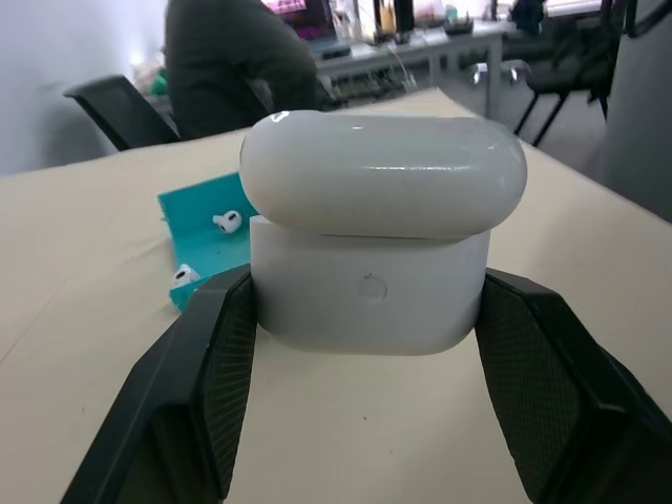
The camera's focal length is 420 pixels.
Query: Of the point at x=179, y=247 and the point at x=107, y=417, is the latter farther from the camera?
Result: No.
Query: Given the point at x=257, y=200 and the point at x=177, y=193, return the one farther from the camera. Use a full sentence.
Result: As for the point at x=257, y=200 and the point at x=177, y=193, the farther away is the point at x=177, y=193.
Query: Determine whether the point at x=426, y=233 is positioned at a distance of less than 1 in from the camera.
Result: No.
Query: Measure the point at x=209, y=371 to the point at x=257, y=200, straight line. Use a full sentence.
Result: Measured in 3D, the distance from the point at x=209, y=371 to the point at x=257, y=200 is 1.3 in.
